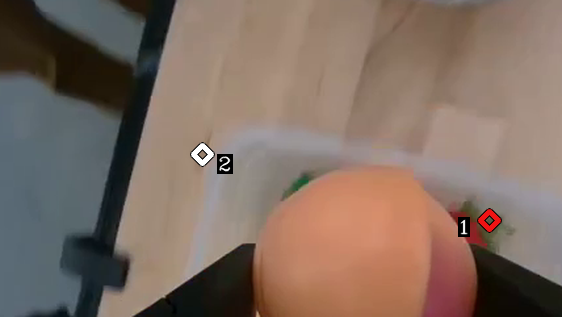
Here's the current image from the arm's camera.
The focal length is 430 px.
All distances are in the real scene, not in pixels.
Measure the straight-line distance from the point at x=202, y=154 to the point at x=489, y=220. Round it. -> 20 cm
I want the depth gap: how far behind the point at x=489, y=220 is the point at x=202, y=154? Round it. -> 7 cm
